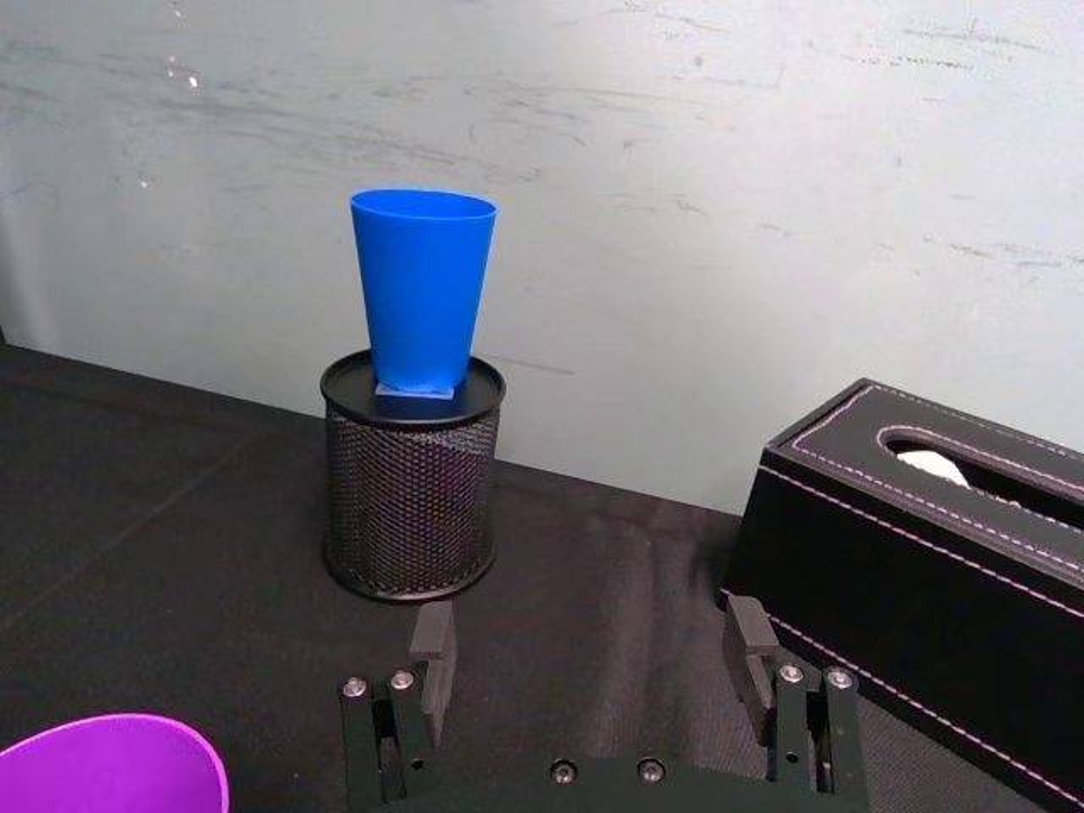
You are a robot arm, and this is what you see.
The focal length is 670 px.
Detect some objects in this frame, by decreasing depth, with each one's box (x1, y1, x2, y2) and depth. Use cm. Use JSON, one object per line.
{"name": "black mesh pen holder", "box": [320, 351, 505, 601], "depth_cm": 28.6}
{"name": "blue plastic cup", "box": [351, 190, 496, 393], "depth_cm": 26.9}
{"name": "black tissue box", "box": [723, 379, 1084, 813], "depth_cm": 25.4}
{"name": "purple cup", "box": [0, 713, 229, 813], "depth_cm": 16.5}

